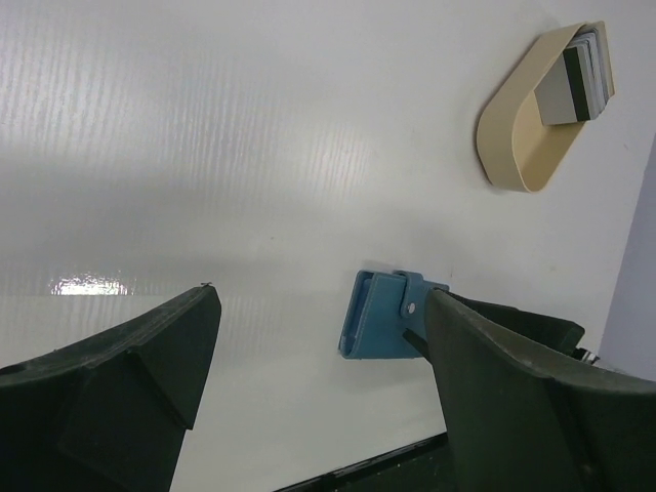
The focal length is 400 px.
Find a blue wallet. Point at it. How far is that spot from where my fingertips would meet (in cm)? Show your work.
Where the fingertips would meet: at (320, 293), depth: about 15.0 cm
Blue wallet: at (385, 308), depth: about 34.0 cm
Ahead = object depth - fingertip depth = 34.0 - 15.0 = 19.0 cm
Right of the fingertips: about 5.0 cm
Down from the fingertips: about 3.3 cm
Straight-line distance = sqrt(ahead^2 + right^2 + down^2) = sqrt(19.0^2 + 5.0^2 + 3.3^2) = 19.9 cm
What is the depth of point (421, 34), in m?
0.326
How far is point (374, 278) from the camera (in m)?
0.328
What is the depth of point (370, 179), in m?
0.324
